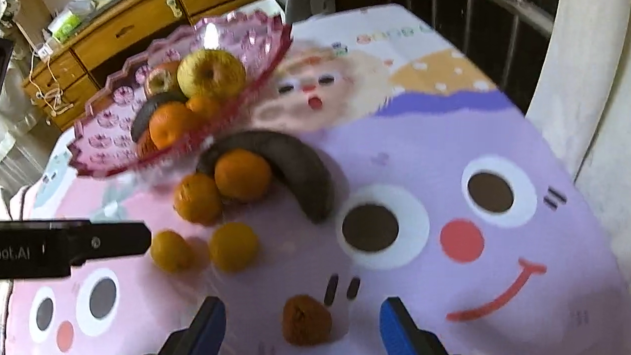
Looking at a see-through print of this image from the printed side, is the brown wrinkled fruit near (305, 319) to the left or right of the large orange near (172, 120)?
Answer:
Right
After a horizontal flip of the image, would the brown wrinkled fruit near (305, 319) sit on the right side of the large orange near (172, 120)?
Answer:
No
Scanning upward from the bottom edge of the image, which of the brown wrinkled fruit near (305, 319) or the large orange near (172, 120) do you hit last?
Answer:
The large orange
